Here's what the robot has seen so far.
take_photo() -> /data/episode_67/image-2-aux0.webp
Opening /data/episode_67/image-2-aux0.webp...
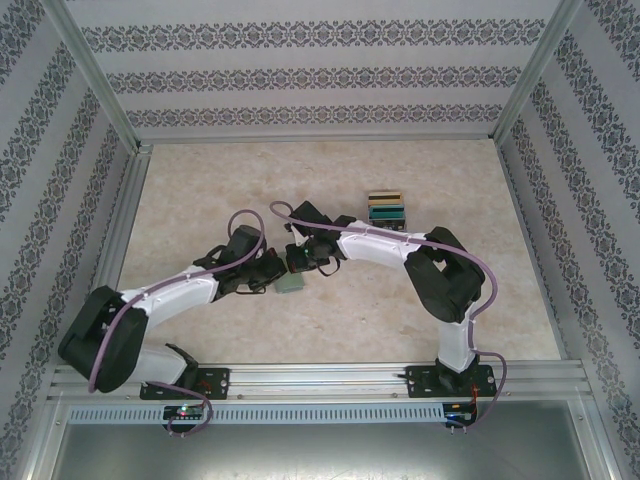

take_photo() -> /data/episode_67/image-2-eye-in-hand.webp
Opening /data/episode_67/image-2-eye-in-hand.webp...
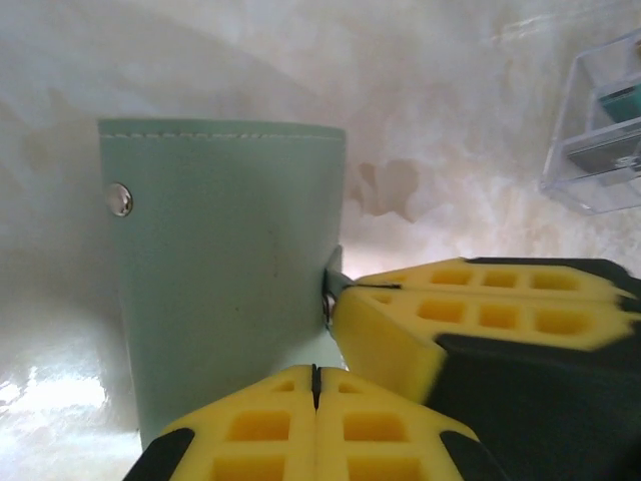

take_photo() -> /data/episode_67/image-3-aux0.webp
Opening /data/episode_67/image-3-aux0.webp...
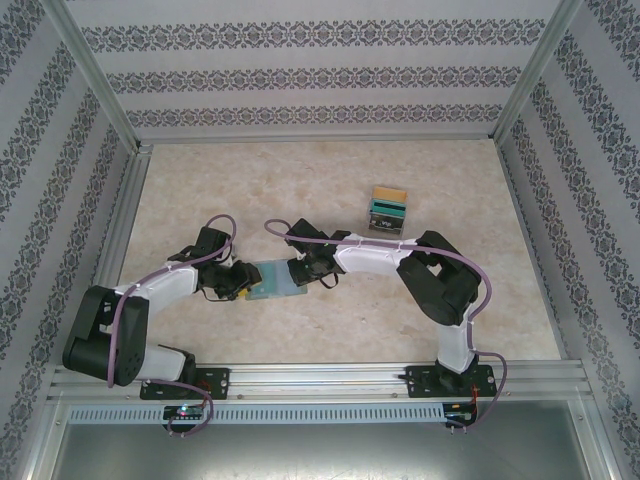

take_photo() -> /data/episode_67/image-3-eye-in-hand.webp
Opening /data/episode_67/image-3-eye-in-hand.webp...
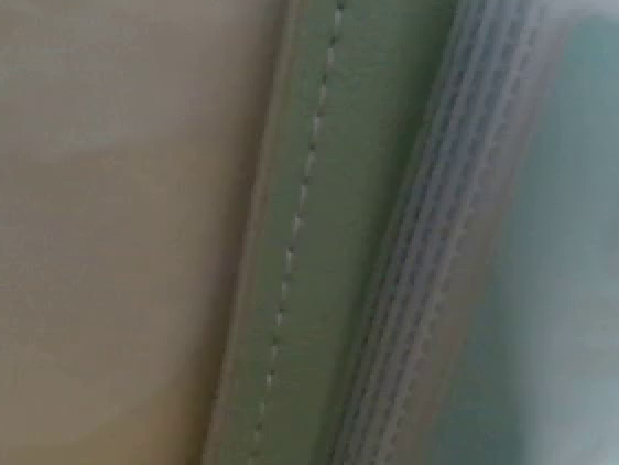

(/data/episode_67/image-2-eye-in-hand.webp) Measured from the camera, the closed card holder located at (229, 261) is 9.2cm away.
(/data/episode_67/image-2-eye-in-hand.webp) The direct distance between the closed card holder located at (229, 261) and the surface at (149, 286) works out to 1.8cm.
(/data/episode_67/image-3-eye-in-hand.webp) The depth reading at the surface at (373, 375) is 8.5cm.
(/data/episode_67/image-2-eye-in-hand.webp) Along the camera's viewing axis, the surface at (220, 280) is 9.2cm out.
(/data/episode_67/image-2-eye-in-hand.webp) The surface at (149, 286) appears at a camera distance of 8.7cm.
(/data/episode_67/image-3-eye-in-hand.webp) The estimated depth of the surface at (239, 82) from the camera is 7.6cm.
